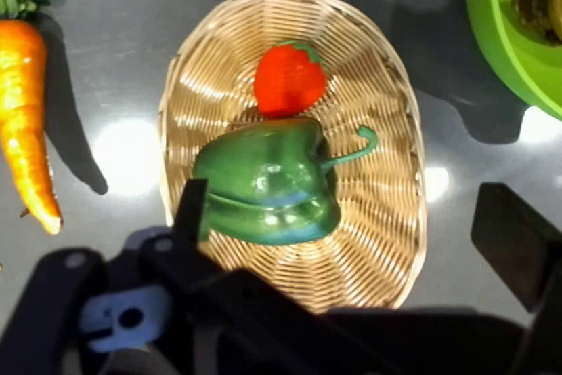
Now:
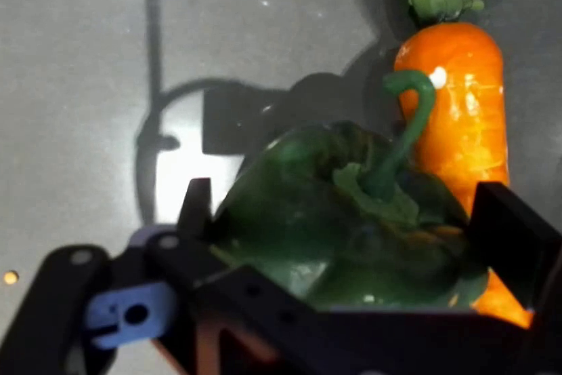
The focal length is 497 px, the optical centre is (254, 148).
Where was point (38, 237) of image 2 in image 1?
out of view
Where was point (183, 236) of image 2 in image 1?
on the gripper
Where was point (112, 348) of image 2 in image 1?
on the gripper
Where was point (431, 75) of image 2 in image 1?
out of view
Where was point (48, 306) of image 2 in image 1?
on the gripper
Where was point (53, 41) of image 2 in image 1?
out of view
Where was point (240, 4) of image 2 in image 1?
out of view
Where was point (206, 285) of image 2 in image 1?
on the gripper
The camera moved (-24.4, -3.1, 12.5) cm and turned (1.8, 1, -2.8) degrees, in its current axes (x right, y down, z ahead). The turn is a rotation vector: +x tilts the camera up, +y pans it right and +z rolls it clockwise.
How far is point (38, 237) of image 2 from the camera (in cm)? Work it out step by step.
In image 1: out of view, so can't triangulate
Estimated depth: about 24.4 cm
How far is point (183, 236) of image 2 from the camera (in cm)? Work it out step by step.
In image 1: it moves with the camera, so can't triangulate
Estimated depth: about 12.1 cm
